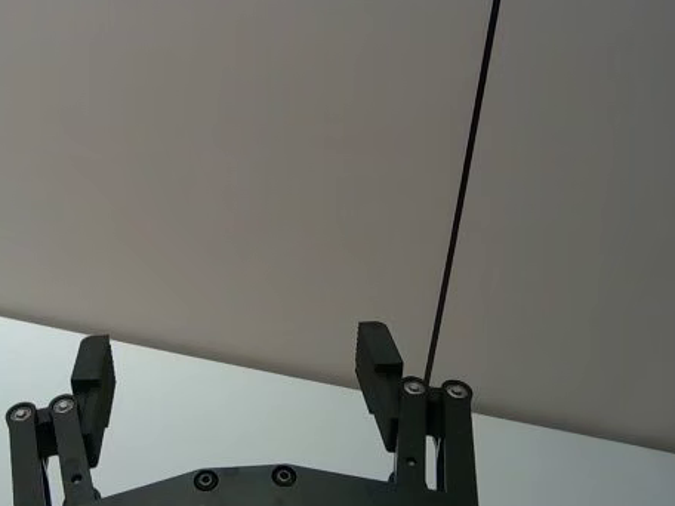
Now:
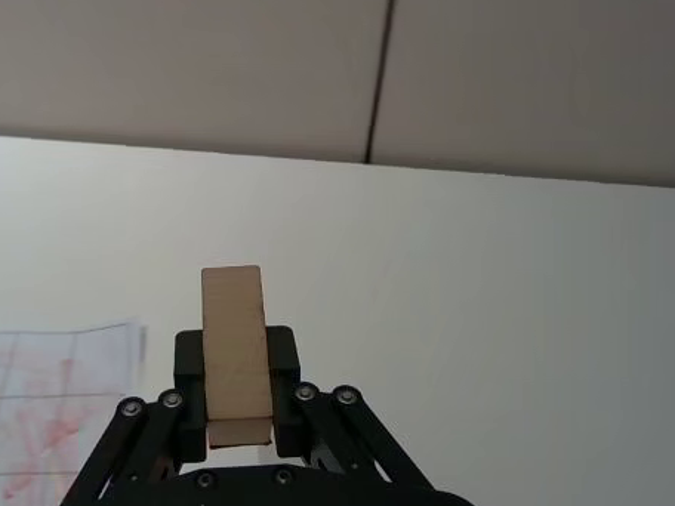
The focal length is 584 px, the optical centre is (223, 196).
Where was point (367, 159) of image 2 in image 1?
hidden
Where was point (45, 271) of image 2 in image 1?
[117, 472]
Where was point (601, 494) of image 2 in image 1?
out of view
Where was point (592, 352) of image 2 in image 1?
out of view
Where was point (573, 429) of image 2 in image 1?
out of view
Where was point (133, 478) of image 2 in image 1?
on the gripper
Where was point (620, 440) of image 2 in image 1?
out of view
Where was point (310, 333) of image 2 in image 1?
out of view
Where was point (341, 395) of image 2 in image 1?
on the gripper
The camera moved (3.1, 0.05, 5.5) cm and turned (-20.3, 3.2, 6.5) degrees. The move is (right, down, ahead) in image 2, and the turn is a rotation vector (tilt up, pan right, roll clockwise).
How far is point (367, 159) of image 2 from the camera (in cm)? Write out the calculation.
In image 1: hidden, so can't triangulate
Depth by eye ≈ 44.7 cm
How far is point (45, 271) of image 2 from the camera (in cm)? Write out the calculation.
In image 1: (117, 472)
Lens distortion: small
With the camera's turn undone = (117, 472) rotated by (20.3, -3.2, -6.5) degrees = (113, 260)
Disparity in x = 113 − 45 = 68 px
Pixels from centre = 113 − 223 = -110 px
Depth = (focal length × move right − pixels from centre × move ahead) / disparity = (584 × 3.1 − (-110) × 5.5) / 68 = (1810.4 − (-605)) / 68 = 2415.4 / 68 = 35.5 cm
